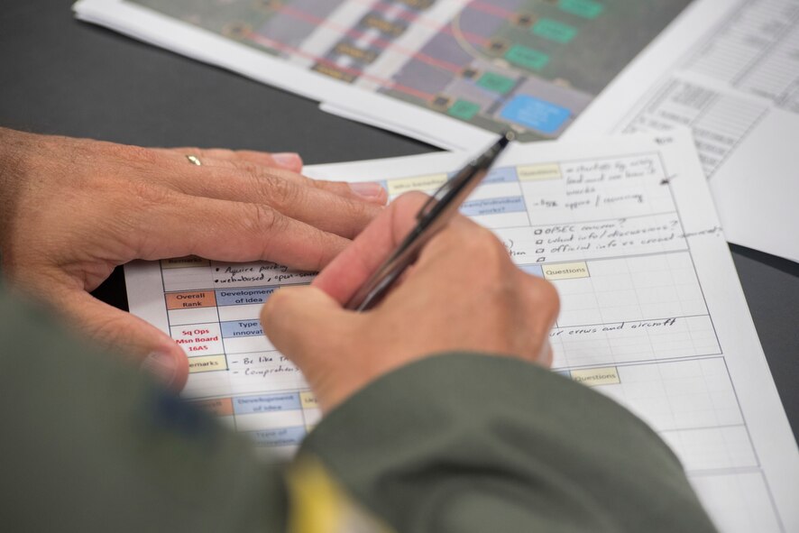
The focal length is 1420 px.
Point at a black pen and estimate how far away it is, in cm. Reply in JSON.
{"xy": [428, 225], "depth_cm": 56.8}
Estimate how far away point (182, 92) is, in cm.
79.2
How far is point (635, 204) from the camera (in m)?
0.698
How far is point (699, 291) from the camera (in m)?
0.660
